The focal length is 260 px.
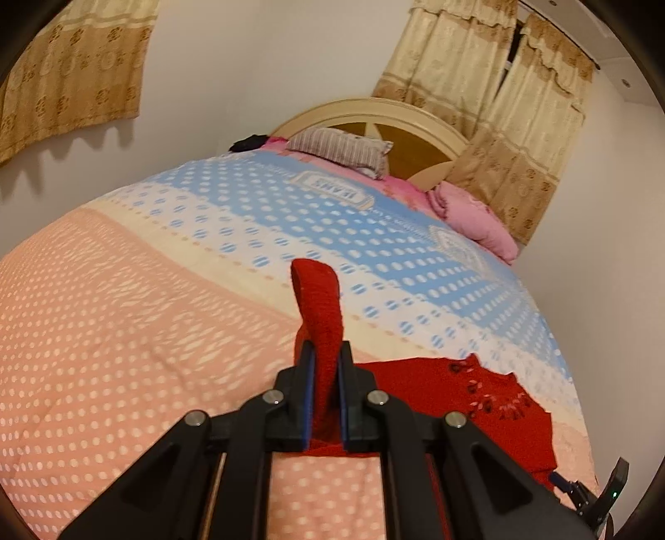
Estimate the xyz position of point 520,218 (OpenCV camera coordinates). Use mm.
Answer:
(1439, -475, 1411)

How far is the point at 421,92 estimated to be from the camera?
1.245 metres

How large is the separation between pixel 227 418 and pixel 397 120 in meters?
1.801

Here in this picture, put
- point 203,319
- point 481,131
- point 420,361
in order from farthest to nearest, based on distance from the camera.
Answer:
1. point 481,131
2. point 420,361
3. point 203,319

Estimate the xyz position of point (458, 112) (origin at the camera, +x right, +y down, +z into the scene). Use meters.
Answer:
(0.908, -1.155, 1.254)

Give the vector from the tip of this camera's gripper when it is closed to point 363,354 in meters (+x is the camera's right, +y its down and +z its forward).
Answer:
(0.058, 0.072, 0.237)

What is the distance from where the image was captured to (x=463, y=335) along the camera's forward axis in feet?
1.607

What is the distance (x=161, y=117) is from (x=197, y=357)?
1633 millimetres

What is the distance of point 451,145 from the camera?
1.352 meters

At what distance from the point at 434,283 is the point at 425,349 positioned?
0.265 meters

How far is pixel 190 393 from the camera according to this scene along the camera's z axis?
0.770 ft

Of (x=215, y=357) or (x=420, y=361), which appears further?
(x=420, y=361)

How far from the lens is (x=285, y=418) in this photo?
67mm

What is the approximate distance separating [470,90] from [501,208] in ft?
2.859

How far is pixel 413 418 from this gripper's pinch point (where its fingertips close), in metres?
0.074

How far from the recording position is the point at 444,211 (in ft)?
3.966

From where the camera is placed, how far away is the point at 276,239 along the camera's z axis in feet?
1.719

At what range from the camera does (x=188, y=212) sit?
1.632ft

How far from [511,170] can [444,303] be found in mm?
1469

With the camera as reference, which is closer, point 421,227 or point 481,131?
point 421,227

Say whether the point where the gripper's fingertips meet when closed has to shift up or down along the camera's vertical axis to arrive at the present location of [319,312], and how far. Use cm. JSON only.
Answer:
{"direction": "up", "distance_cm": 2.2}

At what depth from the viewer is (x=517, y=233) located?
57.95 inches

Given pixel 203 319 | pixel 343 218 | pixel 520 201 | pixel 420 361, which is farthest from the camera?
pixel 520 201

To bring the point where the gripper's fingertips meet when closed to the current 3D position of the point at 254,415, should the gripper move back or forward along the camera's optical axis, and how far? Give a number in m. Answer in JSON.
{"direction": "back", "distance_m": 0.068}

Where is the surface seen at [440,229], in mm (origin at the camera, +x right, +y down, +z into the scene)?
(541, -252, 1076)

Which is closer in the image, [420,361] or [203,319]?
[203,319]

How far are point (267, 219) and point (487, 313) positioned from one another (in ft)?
2.131
